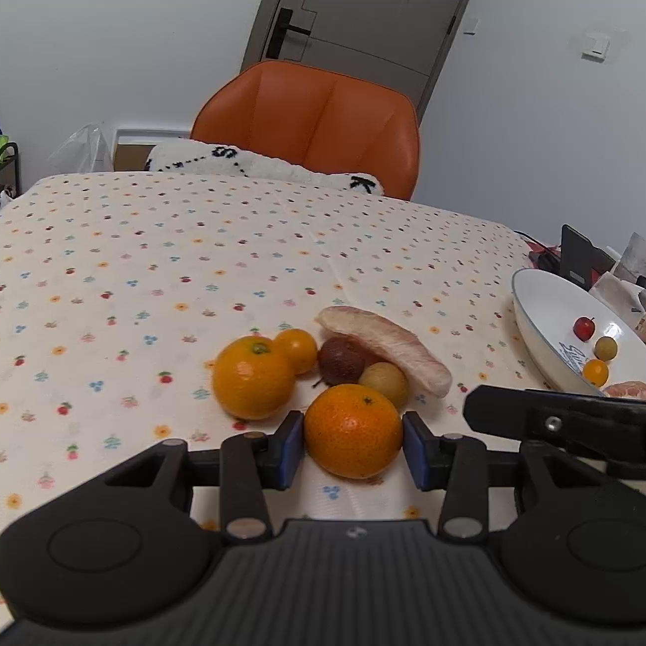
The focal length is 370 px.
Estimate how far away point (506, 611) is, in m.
0.038
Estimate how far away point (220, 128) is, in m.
0.630
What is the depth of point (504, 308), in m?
0.338
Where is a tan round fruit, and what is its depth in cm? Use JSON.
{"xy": [384, 377], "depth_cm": 18.2}
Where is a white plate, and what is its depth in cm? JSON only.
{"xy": [547, 303], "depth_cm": 34.2}
